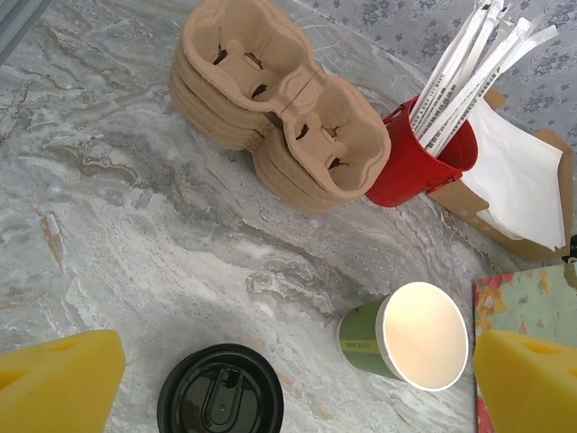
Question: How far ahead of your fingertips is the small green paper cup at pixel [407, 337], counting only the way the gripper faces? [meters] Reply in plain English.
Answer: The forward offset of the small green paper cup at pixel [407, 337] from the gripper's fingertips along the approach axis is 0.185 m.

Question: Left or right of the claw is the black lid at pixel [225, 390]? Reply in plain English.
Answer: From the hand's current position, the black lid at pixel [225, 390] is to the left.

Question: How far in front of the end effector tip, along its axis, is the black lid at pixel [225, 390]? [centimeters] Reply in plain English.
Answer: The gripper's remaining advance to be level with the black lid at pixel [225, 390] is 12.8 cm.

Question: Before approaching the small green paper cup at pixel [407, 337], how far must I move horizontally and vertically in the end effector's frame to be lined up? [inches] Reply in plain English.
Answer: To center the small green paper cup at pixel [407, 337] on the tool axis, the gripper moves 4.2 in right and 6.9 in down.

